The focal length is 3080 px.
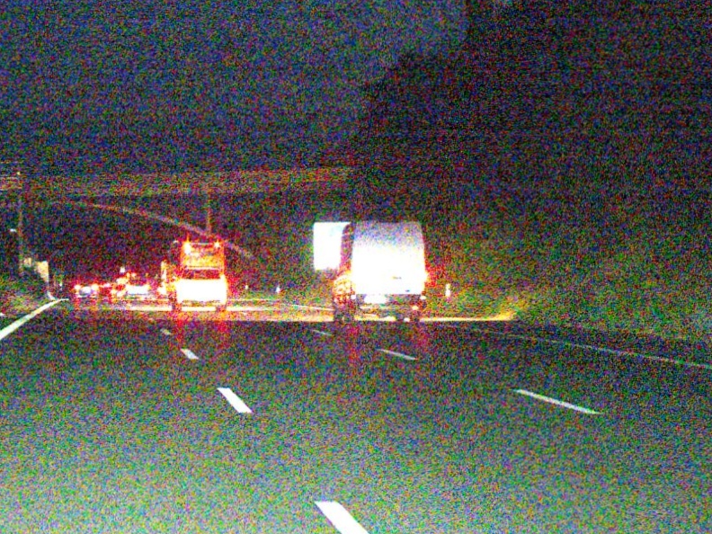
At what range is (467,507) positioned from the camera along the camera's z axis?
64.3 ft

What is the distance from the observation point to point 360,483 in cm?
2161

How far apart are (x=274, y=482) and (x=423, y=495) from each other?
149 cm

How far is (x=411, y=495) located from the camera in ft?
66.8

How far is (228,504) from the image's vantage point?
64.5 ft

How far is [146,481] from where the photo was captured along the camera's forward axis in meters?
21.8

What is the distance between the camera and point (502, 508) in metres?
19.5

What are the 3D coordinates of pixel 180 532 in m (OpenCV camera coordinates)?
(-1.00, 1.51, 17.55)

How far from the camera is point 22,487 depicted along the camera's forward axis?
20968 millimetres

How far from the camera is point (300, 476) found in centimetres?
2229

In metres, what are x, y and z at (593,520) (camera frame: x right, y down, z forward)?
(1.43, 1.52, 18.71)

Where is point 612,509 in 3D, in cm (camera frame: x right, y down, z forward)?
(160, 151, 1945)

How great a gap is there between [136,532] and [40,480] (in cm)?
436

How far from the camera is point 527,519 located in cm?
1869

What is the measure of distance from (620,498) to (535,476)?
7.12 ft
